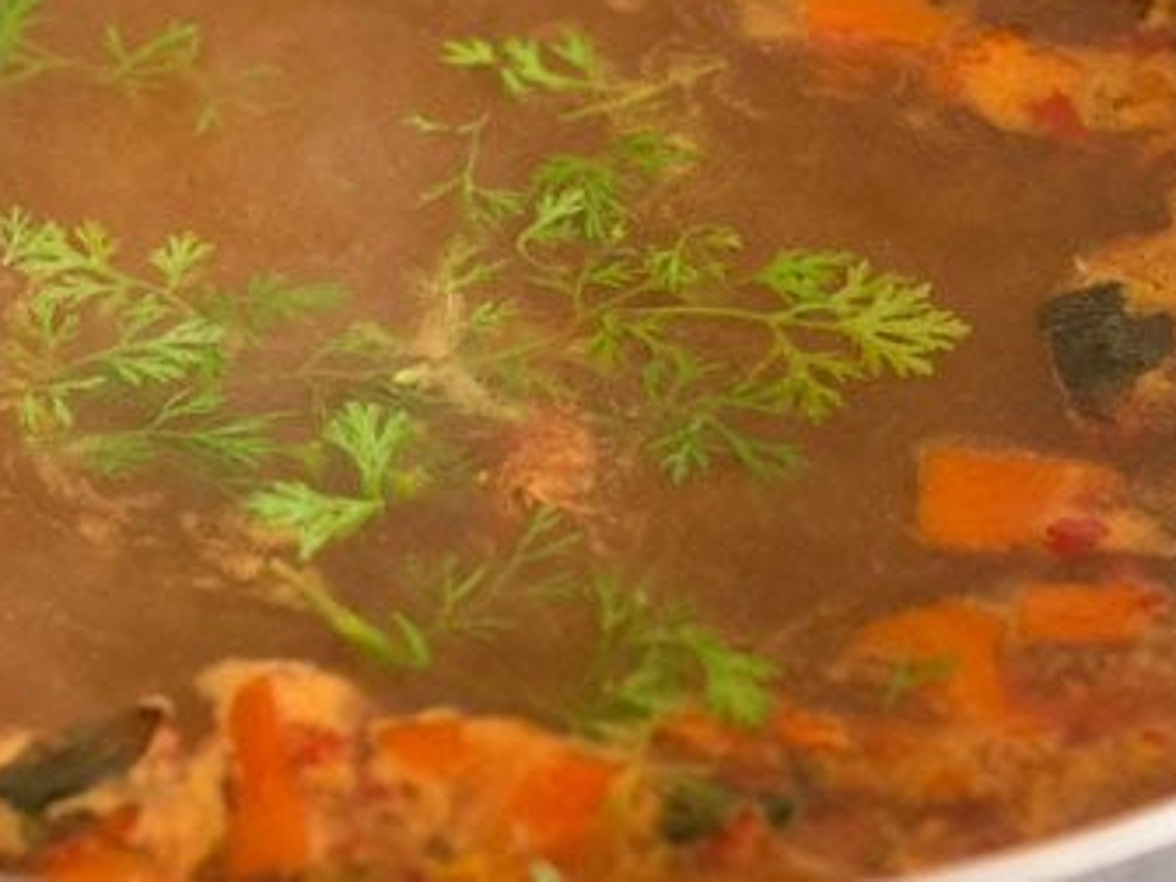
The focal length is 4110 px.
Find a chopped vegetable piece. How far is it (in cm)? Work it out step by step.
Position in the image: (1006, 495)
Edges: (918, 498), (1121, 488)
Span in pixels = √((1121 - 918)² + (498 - 488)²) = 203 px
Actual span ≈ 2.0 cm
Distance from the camera = focal length × actual span / span in pixels = 4110 × 2.0 / 203 = 40.5 cm
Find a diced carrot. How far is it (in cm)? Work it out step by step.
Position in the image: (264, 789)
Edges: (253, 677), (271, 876)
Span in pixels = √((271 - 253)² + (876 - 677)²) = 200 px
Actual span ≈ 1.8 cm
Distance from the camera = focal length × actual span / span in pixels = 4110 × 1.8 / 200 = 37.0 cm
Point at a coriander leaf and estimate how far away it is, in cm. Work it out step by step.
Position in the image: (666, 666)
Edges: (596, 635), (771, 708)
Span in pixels = √((771 - 596)² + (708 - 635)²) = 190 px
Actual span ≈ 1.8 cm
Distance from the camera = focal length × actual span / span in pixels = 4110 × 1.8 / 190 = 38.9 cm
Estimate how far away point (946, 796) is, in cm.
38.1
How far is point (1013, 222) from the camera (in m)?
0.440
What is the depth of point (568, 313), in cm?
43.0
